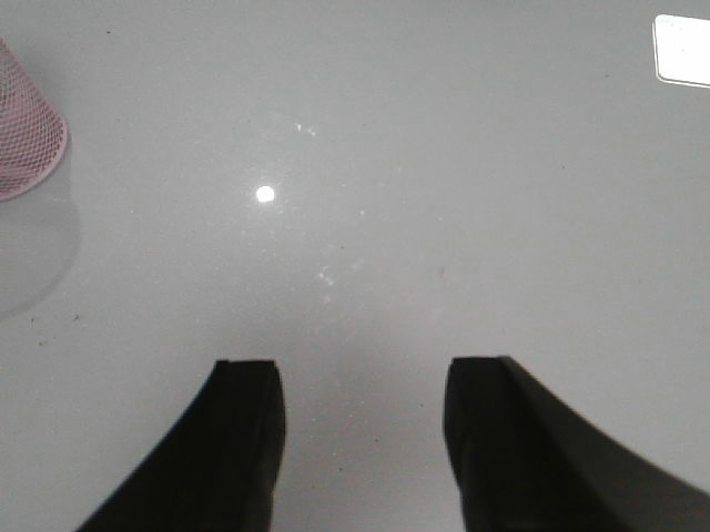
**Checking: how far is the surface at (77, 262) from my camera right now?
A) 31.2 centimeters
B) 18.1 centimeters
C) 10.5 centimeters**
A

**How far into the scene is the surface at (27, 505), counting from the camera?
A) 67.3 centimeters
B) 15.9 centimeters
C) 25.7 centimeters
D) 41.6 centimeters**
C

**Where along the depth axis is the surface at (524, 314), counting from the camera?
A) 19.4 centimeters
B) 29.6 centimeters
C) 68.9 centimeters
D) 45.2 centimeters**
B

